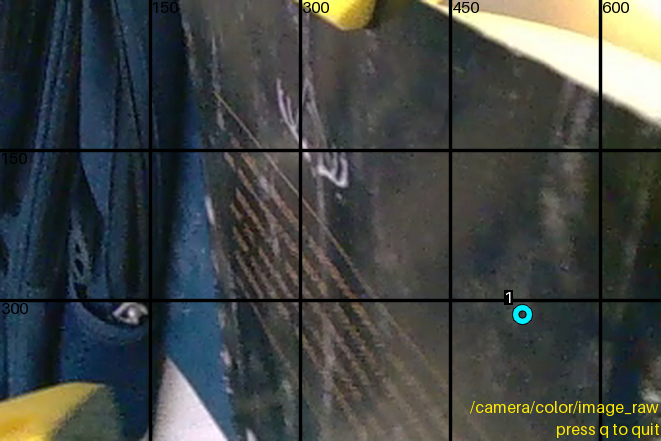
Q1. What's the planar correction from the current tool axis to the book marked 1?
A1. 1.3 cm right and 2.7 cm up, then it's aligned.

